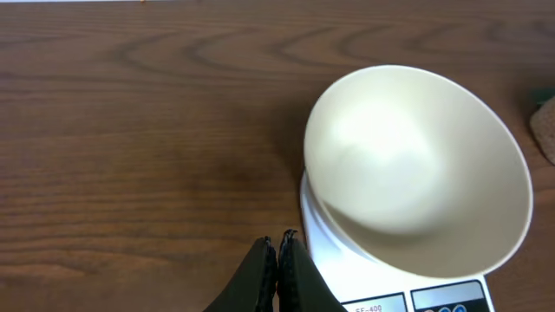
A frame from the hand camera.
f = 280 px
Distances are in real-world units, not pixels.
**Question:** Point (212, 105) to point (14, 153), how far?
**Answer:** Around 204 millimetres, point to point.

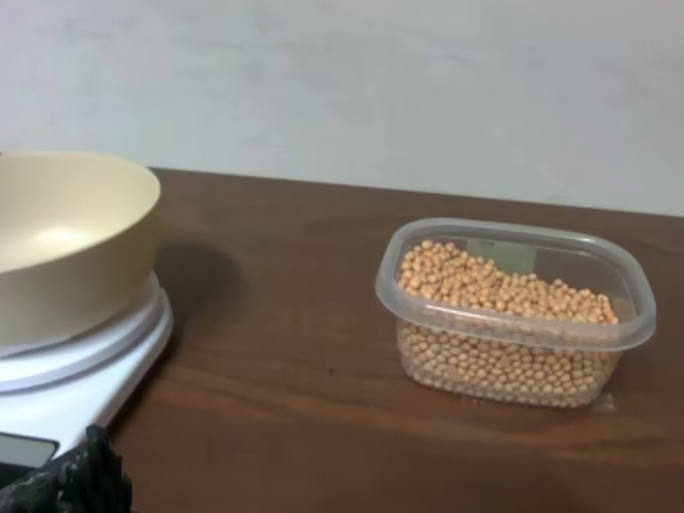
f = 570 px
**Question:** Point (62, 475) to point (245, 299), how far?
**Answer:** Around 351 millimetres, point to point.

